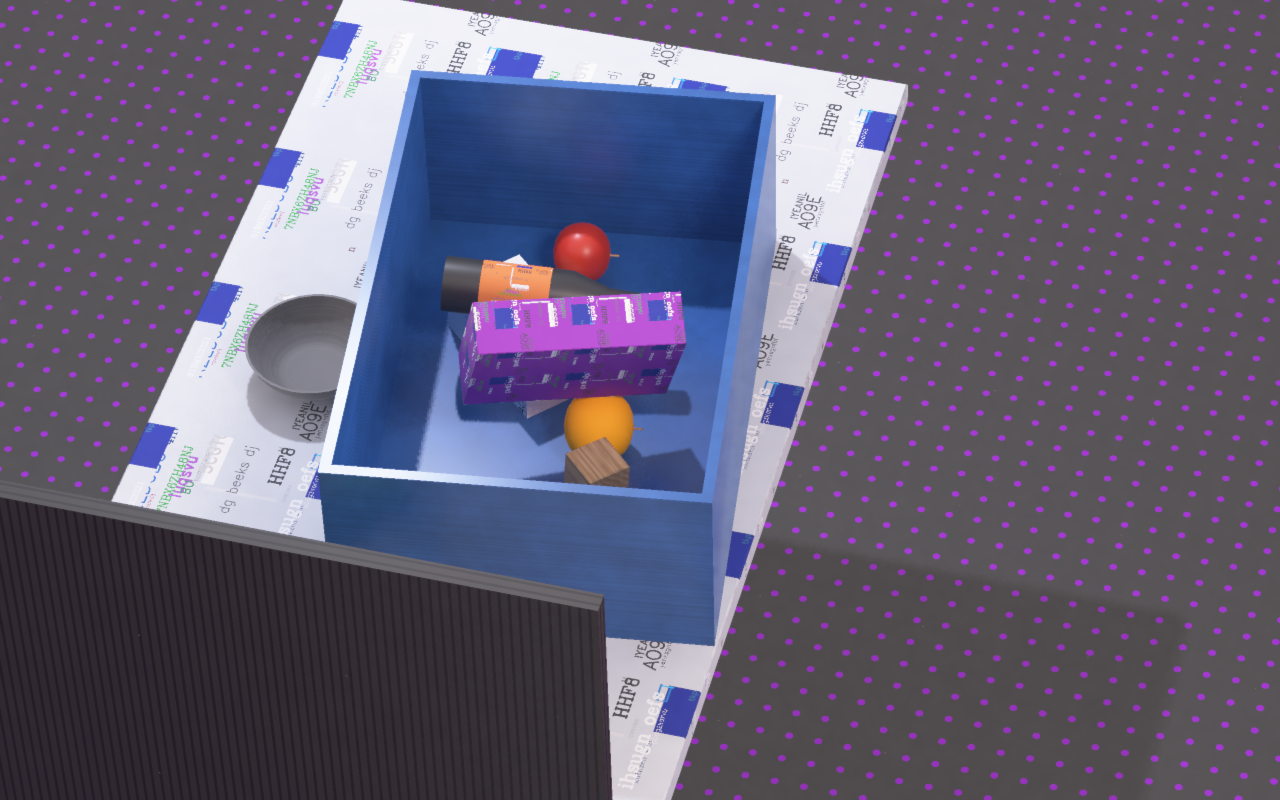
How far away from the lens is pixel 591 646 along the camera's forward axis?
4.375 metres

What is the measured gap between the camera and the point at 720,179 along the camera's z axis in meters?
5.358

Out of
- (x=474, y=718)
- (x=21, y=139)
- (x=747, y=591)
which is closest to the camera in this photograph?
(x=474, y=718)

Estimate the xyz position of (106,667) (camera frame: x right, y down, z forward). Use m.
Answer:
(-0.503, 0.252, 4.590)

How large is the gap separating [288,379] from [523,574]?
457mm

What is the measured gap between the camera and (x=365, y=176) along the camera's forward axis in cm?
551.5

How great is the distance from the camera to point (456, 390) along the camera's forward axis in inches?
207.77

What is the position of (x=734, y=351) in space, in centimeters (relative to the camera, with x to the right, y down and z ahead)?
(9.7, -5.0, 500.7)

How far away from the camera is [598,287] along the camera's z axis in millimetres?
5220

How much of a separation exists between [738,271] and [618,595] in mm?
372

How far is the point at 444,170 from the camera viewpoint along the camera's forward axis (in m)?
5.401

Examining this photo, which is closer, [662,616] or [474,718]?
[474,718]

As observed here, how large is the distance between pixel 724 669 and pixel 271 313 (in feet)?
2.975

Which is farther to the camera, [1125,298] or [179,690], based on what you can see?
[1125,298]

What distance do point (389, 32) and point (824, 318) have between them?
27.10 inches

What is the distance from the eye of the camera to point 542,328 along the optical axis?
16.426 ft

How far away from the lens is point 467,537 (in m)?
4.947
